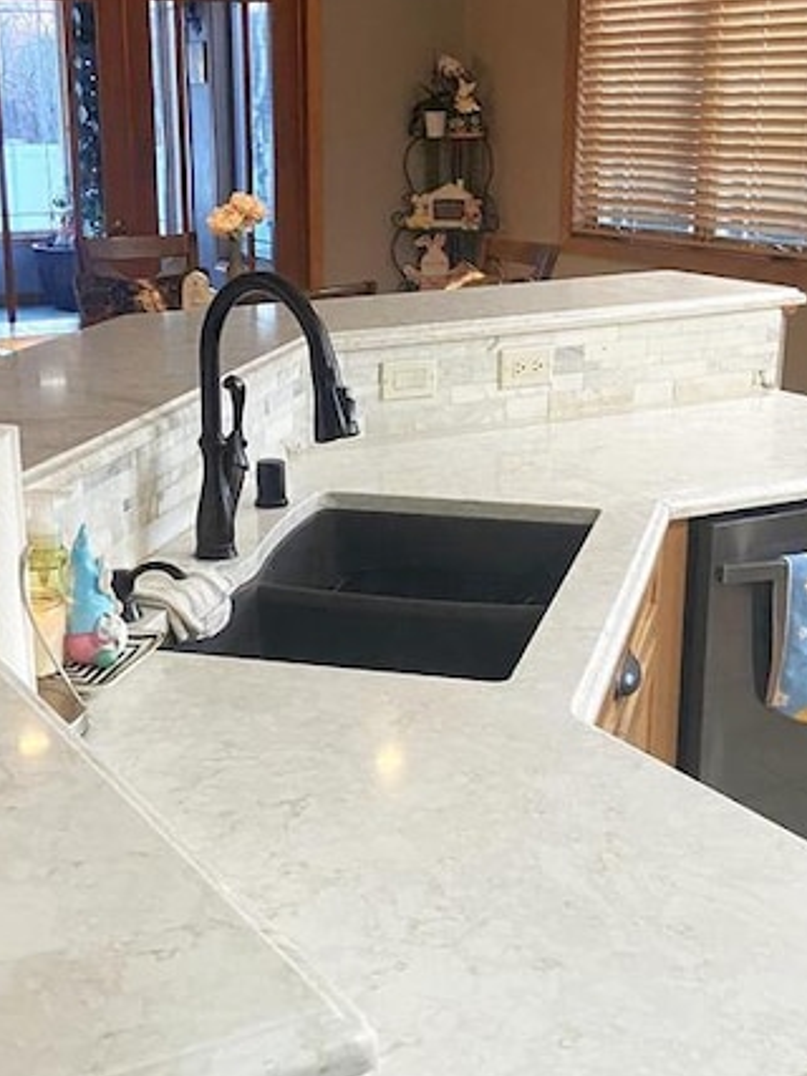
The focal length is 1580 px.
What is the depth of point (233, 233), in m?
4.516
